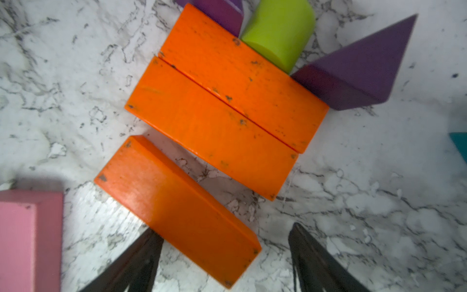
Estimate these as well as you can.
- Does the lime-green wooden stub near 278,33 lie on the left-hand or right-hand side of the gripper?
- Right
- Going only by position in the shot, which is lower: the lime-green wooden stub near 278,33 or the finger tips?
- The finger tips
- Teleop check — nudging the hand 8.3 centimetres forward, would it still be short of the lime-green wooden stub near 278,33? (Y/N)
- N
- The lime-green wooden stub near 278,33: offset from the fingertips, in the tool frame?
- 2.4 centimetres right, 9.7 centimetres up, 3.3 centimetres forward
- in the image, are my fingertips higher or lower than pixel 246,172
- Lower
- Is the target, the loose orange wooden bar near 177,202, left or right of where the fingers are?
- Left
